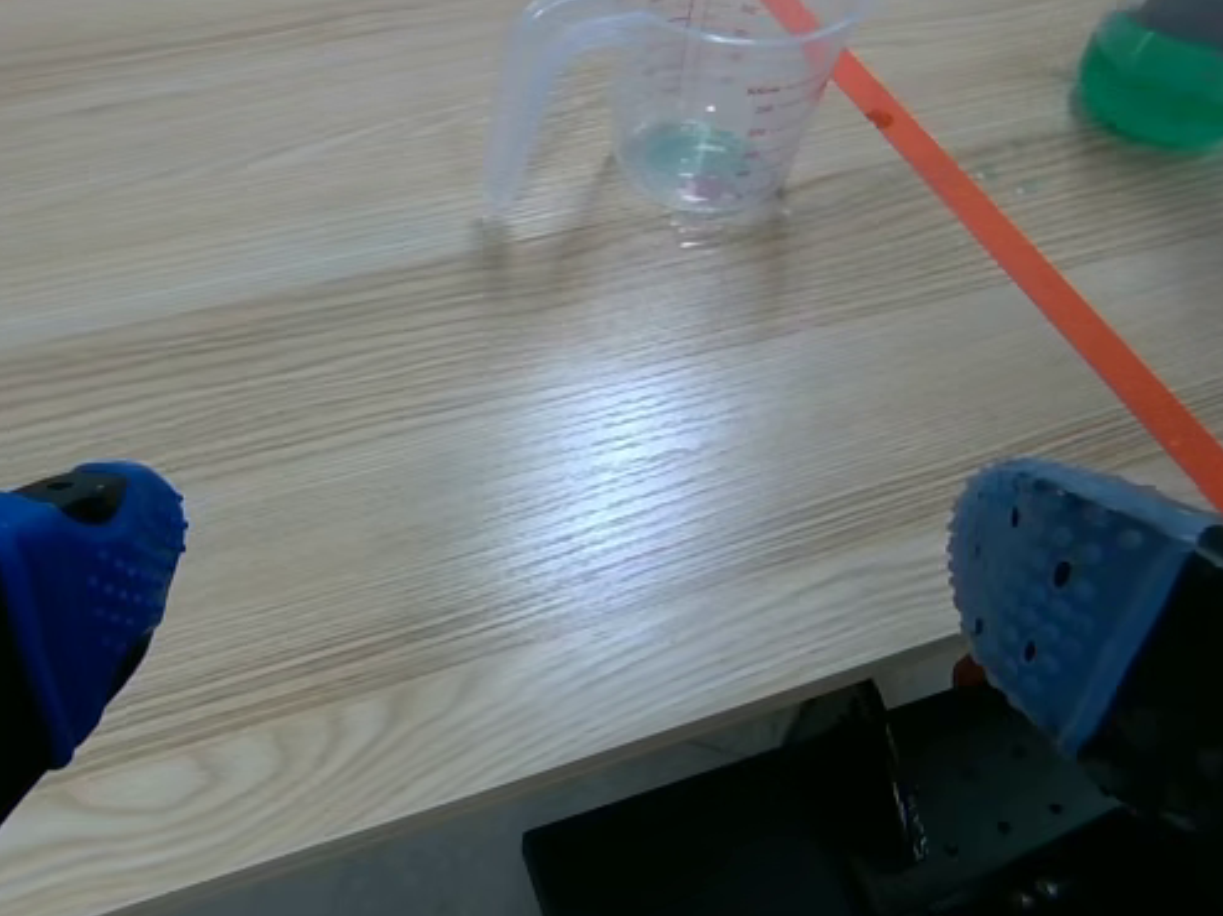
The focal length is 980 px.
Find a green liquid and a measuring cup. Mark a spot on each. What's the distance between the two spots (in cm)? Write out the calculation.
Green liquid: at (1167, 90), depth ≈ 40.3 cm
Measuring cup: at (721, 70), depth ≈ 32.9 cm
Gap in the image plane ≈ 20.6 cm
Depth gap = 40.3 - 32.9 = 7.4 cm
Straight-line distance = sqrt(gap in the image plane^2 + depth gap^2) = sqrt(20.6^2 + 7.4^2) = 21.9 cm
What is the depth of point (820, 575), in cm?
30.3
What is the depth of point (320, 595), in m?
0.296
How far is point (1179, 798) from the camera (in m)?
0.080
